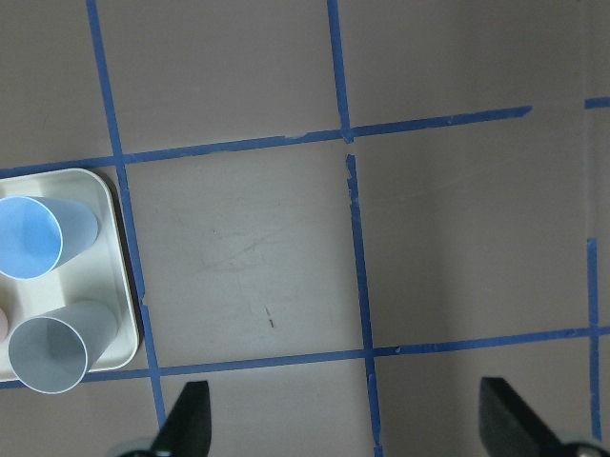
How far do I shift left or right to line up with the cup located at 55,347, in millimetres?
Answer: left: 275
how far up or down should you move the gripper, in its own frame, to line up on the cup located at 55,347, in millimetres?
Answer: down: 96
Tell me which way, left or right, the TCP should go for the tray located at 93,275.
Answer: left
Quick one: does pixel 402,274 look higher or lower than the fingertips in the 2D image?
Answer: higher
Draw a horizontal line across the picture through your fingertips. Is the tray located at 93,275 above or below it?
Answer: above
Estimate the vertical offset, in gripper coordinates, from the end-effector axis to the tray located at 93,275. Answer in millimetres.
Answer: down: 28
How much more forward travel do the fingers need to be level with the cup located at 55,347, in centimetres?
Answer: 28.4
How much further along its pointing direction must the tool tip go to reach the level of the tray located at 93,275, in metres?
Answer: 0.315
